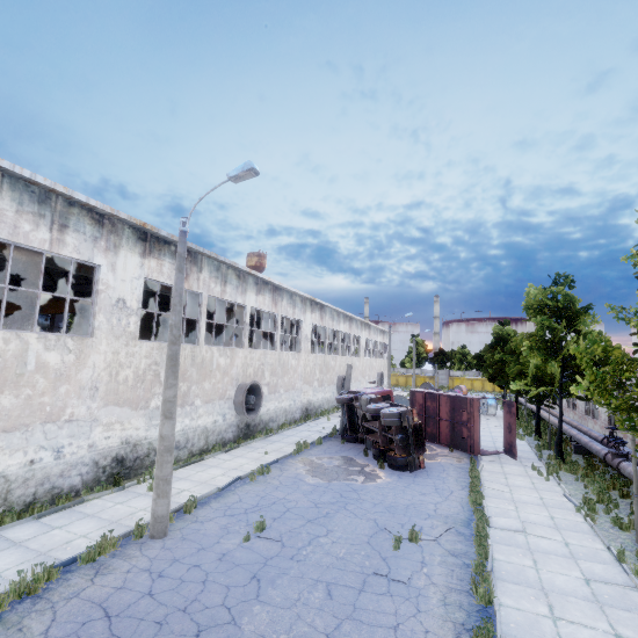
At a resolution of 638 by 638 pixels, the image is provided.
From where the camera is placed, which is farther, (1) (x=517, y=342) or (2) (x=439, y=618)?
(1) (x=517, y=342)

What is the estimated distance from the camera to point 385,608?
761 cm

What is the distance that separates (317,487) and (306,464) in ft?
10.4

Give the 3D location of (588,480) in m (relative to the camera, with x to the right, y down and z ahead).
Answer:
(11.72, 7.06, 16.65)

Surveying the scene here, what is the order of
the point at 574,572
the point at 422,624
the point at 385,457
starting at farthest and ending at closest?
the point at 385,457, the point at 574,572, the point at 422,624

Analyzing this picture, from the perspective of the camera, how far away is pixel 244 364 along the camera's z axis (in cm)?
2195

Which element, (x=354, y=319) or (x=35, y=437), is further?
(x=354, y=319)

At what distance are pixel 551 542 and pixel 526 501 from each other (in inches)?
132

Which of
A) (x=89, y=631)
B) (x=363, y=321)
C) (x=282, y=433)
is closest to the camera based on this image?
(x=89, y=631)

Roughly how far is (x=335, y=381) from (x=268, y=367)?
46.0 ft

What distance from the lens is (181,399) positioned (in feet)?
55.9

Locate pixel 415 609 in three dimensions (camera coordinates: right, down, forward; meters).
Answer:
(1.94, 5.87, 7.63)

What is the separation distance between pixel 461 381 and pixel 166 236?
67.5 metres

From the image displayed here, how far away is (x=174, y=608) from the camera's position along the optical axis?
7226 millimetres

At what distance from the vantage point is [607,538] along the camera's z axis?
11.4m

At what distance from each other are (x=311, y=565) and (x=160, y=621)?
3512 mm

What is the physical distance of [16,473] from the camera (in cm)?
1068

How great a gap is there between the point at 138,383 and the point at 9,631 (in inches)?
357

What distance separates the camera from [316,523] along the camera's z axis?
1130 cm

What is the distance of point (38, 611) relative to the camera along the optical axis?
6.90 m

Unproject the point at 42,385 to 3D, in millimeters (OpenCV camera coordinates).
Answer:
(-8647, 2089, 11336)

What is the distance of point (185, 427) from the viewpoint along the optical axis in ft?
56.6

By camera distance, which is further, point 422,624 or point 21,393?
point 21,393
